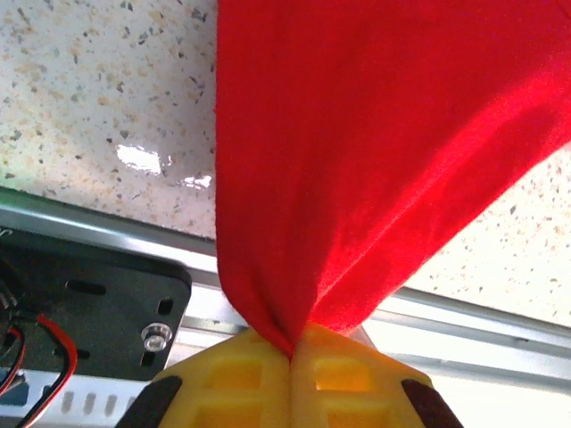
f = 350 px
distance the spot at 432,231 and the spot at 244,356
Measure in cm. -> Somewhere around 12.8cm.
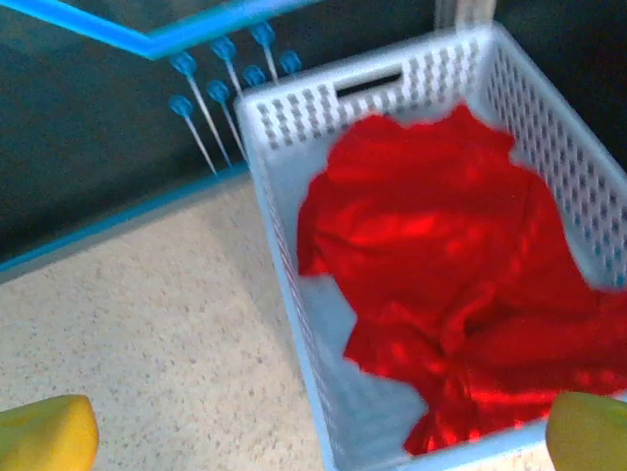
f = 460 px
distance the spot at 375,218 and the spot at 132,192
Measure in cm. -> Somewhere around 26.1cm.
